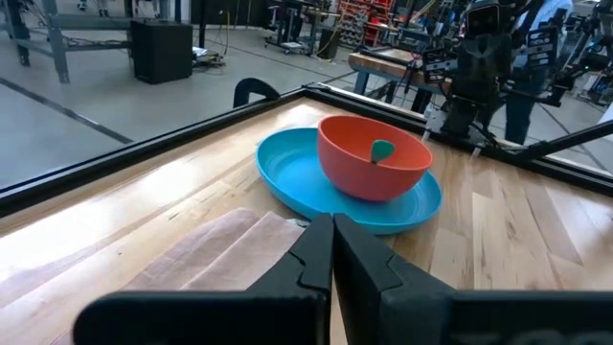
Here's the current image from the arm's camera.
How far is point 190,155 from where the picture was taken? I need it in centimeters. 43.4
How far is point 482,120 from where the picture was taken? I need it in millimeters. 639
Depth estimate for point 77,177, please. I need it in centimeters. 33.7
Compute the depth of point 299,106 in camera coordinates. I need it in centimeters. 70.7
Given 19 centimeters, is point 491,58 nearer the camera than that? No.
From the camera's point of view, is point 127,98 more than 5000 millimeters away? No.
